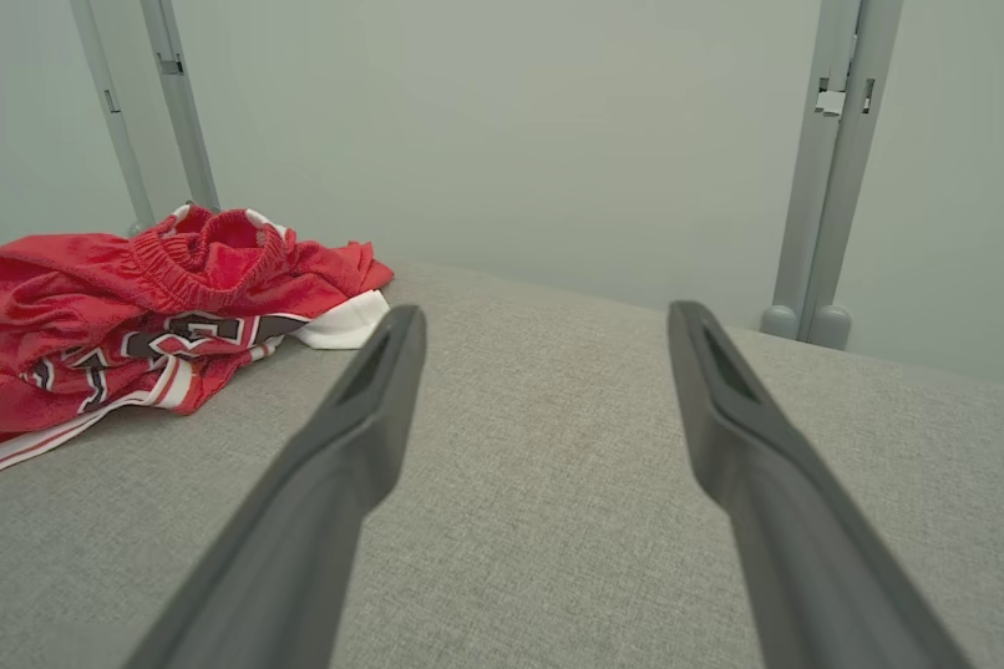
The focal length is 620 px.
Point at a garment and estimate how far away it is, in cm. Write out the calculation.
Location: (100, 324)
Edge pixels: (33, 236), (104, 417)
Span in the image = sqrt((104 - 33)^2 + (417 - 236)^2) = 194 px
Physical span ≈ 10.8 cm
Distance = focal length * physical span / span in the image = 620 * 10.8 / 194 = 34.5 cm
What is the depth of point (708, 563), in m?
0.25
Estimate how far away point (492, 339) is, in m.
0.42
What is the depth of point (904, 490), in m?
0.29
